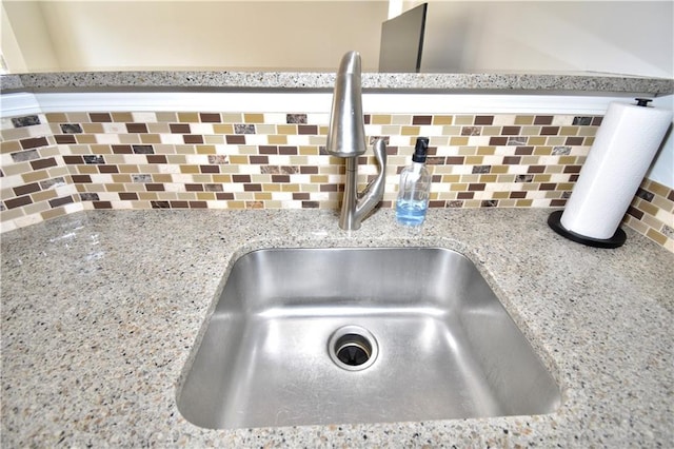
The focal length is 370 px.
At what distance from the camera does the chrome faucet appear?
65.7 centimetres, roughly.
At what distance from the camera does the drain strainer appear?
76.9 centimetres, roughly.
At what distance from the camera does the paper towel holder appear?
74.5 centimetres, roughly.
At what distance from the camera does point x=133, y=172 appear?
82.2 centimetres, roughly.
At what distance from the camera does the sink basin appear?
77.6 centimetres, roughly.
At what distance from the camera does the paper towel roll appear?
68.5 centimetres, roughly.
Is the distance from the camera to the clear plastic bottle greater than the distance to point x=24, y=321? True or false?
true
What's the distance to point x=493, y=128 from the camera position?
79.8 centimetres.
